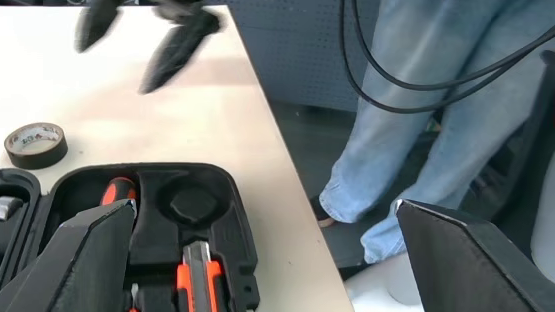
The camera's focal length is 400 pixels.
Q: If this photo were flipped left-to-right, on which side would the tape measure appear, left or right?
A: right
Q: Is less or more of the tape measure found on the photo's right half than on its left half?
A: less
